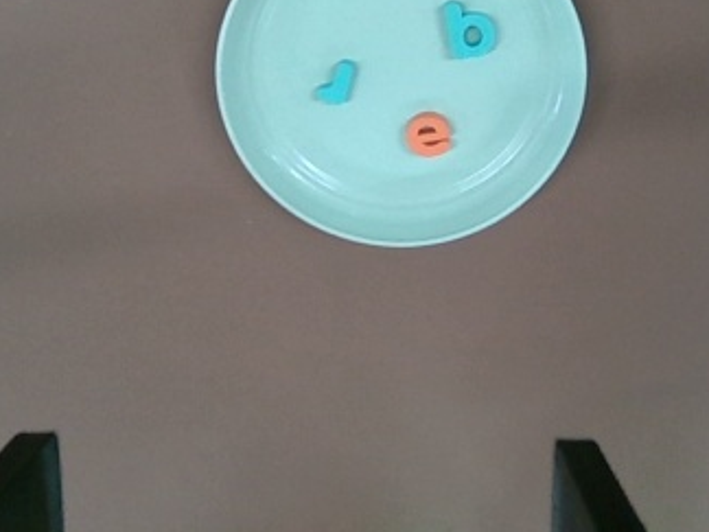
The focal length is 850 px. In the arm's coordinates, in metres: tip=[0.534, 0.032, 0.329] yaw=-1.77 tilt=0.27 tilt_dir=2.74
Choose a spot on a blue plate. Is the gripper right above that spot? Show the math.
Blue plate: pixel (401, 68)
Spot straight below the gripper: (376, 36)
Offset right in the image ~ 0.014 m
Offset up in the image ~ -0.019 m
Image right, in the arm's axes = (cos(yaw), sin(yaw)) = (cos(-1.77), sin(-1.77)) = (-0.198, -0.980)
Image up, in the arm's axes = (-sin(yaw), cos(yaw)) = (0.980, -0.198)
Move = offset right * image right + offset up * image up = 0.014 * (-0.198, -0.980) + (-0.019) * (0.980, -0.198) = (-0.021, -0.010) m
Target = tip + move = (0.534, 0.032) + (-0.021, -0.010) = (0.513, 0.022) m
Length of the move = sqrt((-0.021)**2 + (-0.010)**2) = 0.023 m
Lined up (within 0.02 m)? 0.023 >= 0.02, so no
